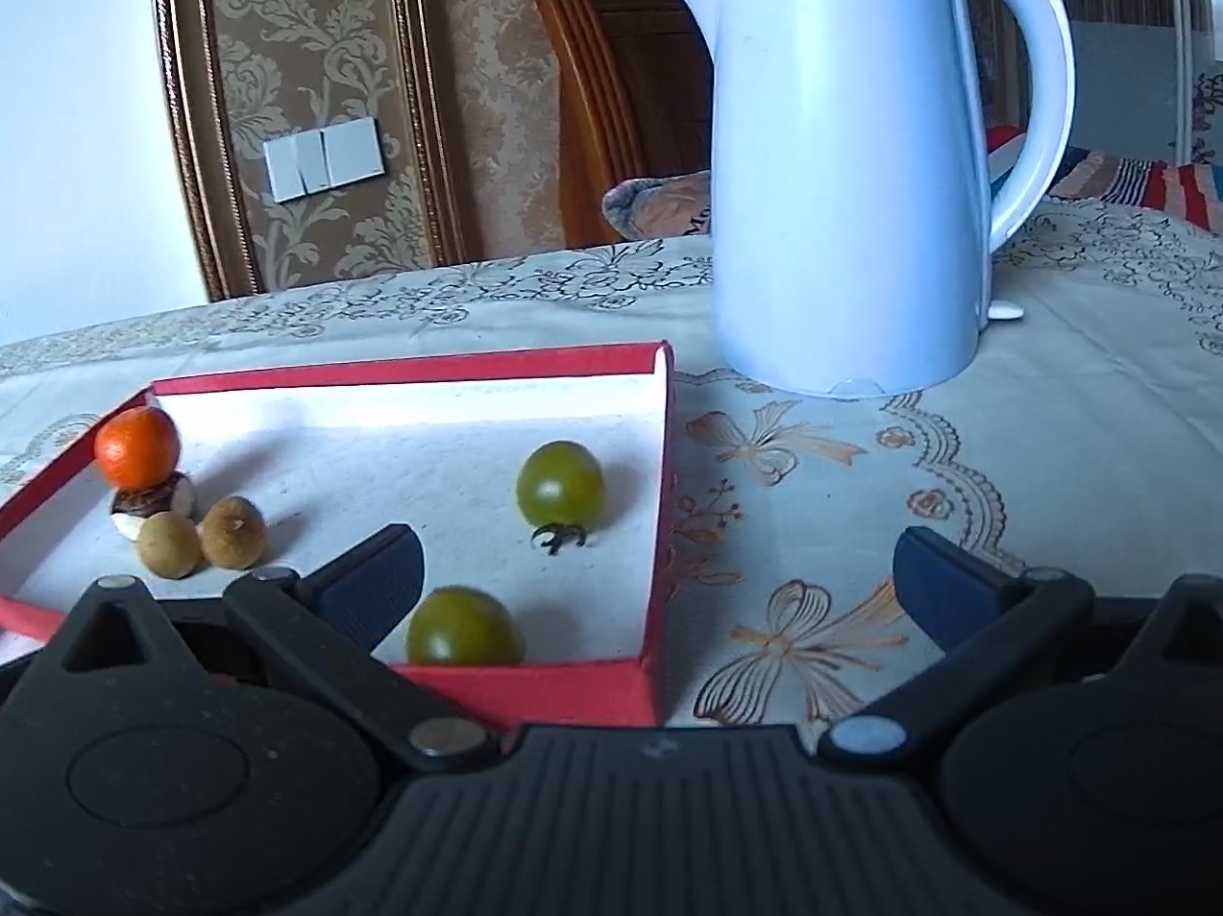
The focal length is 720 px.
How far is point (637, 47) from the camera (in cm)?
123.1
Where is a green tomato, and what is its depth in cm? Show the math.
Location: (559, 492)
Endpoints: (536, 450), (586, 529)
Apparent span = sqrt((586 - 536)^2 + (529 - 450)^2) = 93 px
Physical span: about 3.4 cm
Depth = focal length * physical span / apparent span = 720 * 3.4 / 93 = 26.3 cm
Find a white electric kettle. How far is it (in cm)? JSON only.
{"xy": [858, 227], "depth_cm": 32.2}
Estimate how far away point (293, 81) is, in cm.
87.9
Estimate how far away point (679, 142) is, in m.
1.298
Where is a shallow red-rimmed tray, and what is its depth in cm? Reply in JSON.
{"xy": [340, 452], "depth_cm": 33.2}
